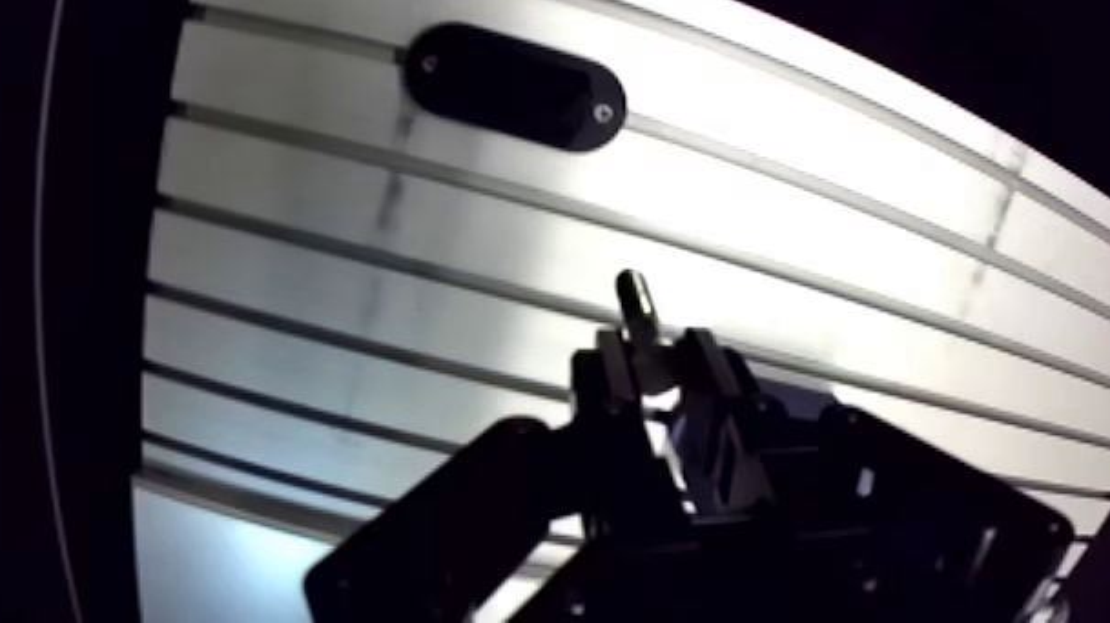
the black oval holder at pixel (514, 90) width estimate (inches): 1.7
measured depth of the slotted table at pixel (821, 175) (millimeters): 341
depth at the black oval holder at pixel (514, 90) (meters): 0.309
